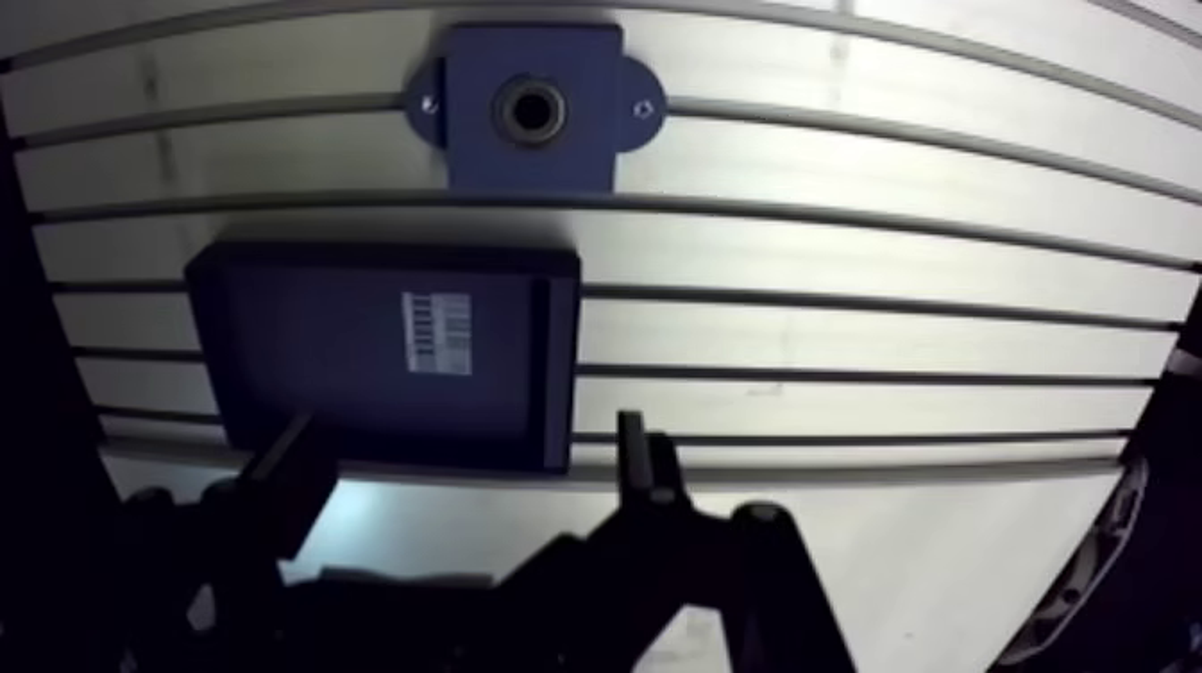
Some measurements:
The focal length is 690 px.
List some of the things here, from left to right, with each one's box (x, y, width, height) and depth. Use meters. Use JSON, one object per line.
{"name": "dark blue box", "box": [186, 242, 394, 231], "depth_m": 0.370}
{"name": "blue mounting block", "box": [404, 25, 261, 170], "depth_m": 0.281}
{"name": "dark blue box", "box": [445, 25, 177, 168], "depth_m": 0.270}

